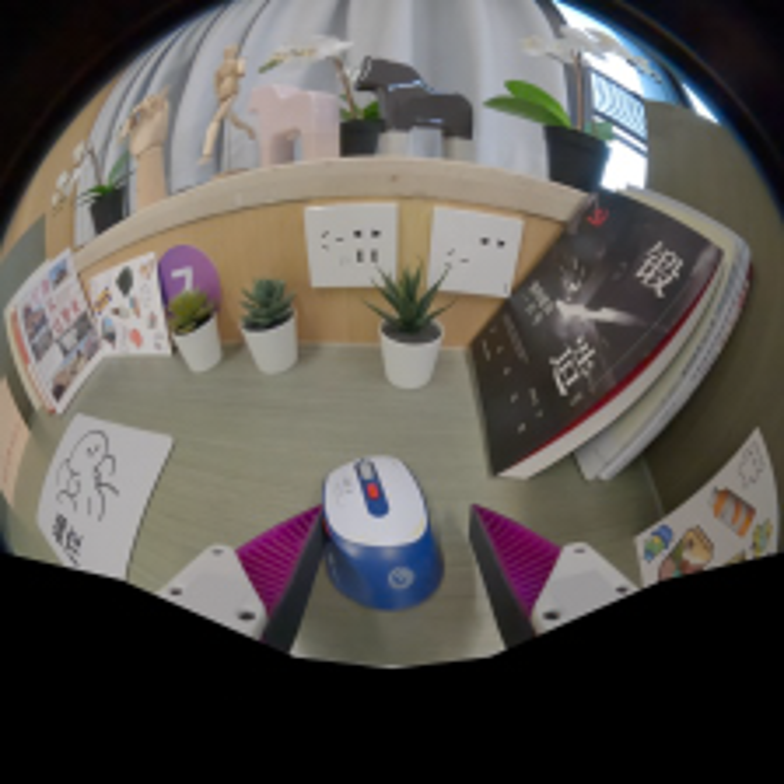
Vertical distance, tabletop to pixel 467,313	1.9 inches
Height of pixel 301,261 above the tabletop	4.1 inches
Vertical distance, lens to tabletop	8.1 inches
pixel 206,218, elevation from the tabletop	6.6 inches
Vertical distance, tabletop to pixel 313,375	0.0 inches
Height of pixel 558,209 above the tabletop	7.1 inches
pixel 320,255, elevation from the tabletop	4.4 inches
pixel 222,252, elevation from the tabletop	4.9 inches
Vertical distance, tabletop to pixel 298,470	0.0 inches
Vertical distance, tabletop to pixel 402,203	6.4 inches
